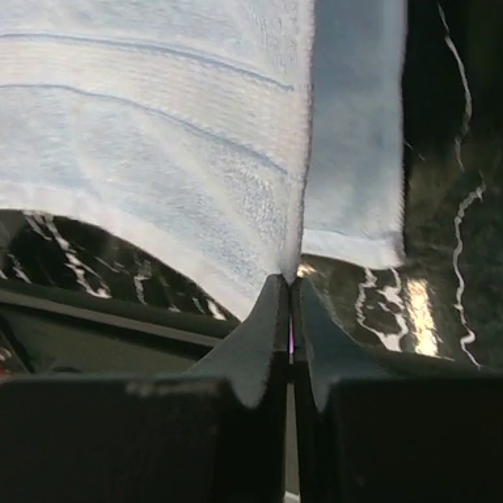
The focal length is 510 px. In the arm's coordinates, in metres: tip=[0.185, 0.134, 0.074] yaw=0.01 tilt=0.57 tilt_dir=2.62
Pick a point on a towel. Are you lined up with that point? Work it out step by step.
Towel: at (354, 182)
Where the gripper would land: (376, 186)
Gap right in the image ≈ -0.009 m
Gap up in the image ≈ -0.001 m
Image right, in the arm's axes = (cos(yaw), sin(yaw)) = (cos(0.01), sin(0.01)) = (1.000, 0.010)
Image up, in the arm's axes = (-sin(yaw), cos(yaw)) = (-0.010, 1.000)
Move = gap right × image right + gap up × image up = -0.009 × (1.000, 0.010) + (-0.001) × (-0.010, 1.000) = (-0.009, -0.001) m
Target = tip + move = (0.185, 0.134) + (-0.009, -0.001) = (0.176, 0.133) m
Distance to move = √((-0.009)² + (-0.001)²) = 0.009 m
Lined up (within 0.02 m)? 0.009 < 0.02, so yes
